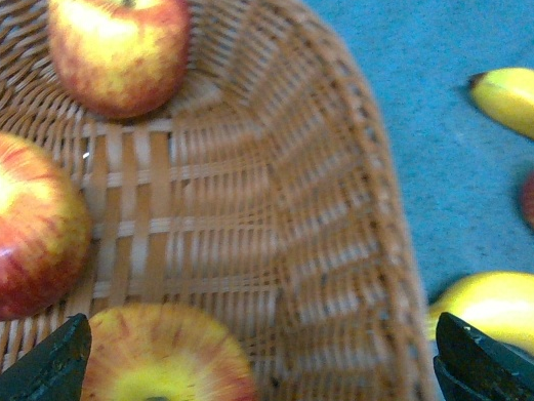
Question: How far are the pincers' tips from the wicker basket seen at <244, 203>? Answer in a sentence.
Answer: Measured from the fingertips, the wicker basket seen at <244, 203> is 12.7 cm away.

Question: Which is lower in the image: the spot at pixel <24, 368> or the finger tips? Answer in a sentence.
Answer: In the image, the spot at pixel <24, 368> appears lower than the finger tips.

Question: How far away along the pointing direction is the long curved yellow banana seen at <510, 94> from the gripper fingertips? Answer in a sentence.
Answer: Along the tool axis, the long curved yellow banana seen at <510, 94> sits beyond the tool tip by 21.4 cm.

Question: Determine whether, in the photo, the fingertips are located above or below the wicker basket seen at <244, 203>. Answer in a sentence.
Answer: The fingertips appear below the wicker basket seen at <244, 203> in the photo.

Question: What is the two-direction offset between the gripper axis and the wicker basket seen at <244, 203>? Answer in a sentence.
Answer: To line the gripper up with the wicker basket seen at <244, 203> in its own frame, it should move 0.5 cm to the right and 2.7 cm down.

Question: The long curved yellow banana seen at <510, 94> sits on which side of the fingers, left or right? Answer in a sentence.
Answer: To grasp the long curved yellow banana seen at <510, 94>, the jaws have to slide right.

